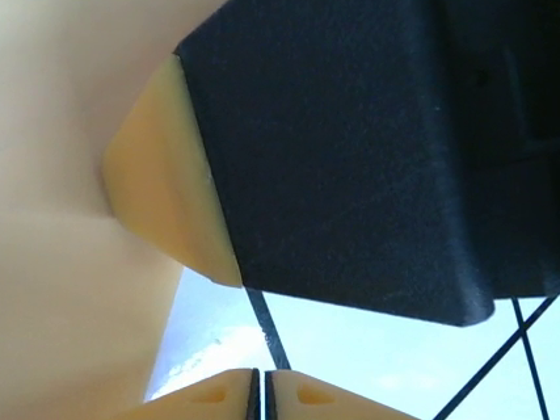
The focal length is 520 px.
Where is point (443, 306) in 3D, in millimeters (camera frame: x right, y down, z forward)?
(22, 13, 69)

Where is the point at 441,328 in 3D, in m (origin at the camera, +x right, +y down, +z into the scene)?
(0.051, 0.038, 0.168)

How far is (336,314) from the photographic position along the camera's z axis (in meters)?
0.141

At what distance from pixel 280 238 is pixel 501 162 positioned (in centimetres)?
3.1

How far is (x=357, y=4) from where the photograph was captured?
0.207ft

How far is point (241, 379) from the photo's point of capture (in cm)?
8.4

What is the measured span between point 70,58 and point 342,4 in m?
0.062

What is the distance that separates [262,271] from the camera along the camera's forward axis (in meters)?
0.075

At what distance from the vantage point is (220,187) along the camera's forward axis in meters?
0.074

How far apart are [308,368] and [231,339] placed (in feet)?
0.084

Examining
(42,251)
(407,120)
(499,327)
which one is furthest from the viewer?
(499,327)

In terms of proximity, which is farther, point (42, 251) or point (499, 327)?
point (499, 327)

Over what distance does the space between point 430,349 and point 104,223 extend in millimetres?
111

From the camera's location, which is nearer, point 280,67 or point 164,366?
point 280,67

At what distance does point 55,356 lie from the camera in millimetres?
98

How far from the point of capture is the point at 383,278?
71mm

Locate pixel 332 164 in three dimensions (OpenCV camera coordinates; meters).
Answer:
(0.007, -0.006, 0.069)

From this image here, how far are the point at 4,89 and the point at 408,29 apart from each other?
0.239ft

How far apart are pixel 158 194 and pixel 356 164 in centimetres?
3.4

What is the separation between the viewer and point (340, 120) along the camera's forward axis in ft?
0.219

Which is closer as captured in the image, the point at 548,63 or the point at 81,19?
the point at 548,63

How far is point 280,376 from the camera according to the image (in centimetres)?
8.6

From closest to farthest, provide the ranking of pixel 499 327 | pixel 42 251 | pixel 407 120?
1. pixel 407 120
2. pixel 42 251
3. pixel 499 327
